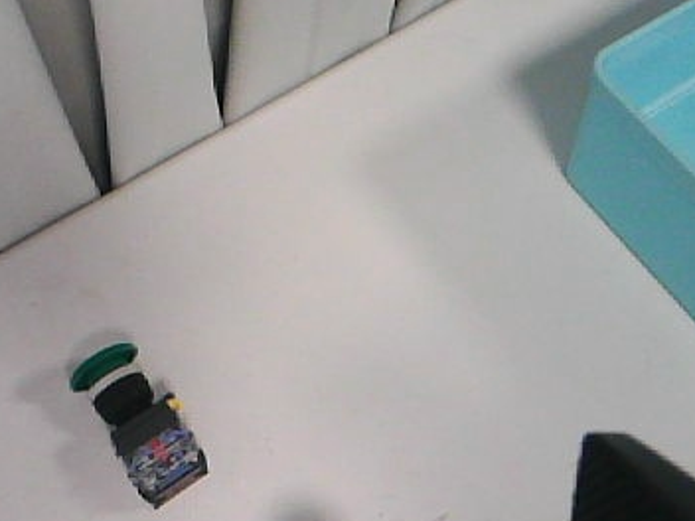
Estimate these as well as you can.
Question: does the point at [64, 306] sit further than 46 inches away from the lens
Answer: Nope.

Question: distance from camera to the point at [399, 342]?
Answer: About 0.53 metres.

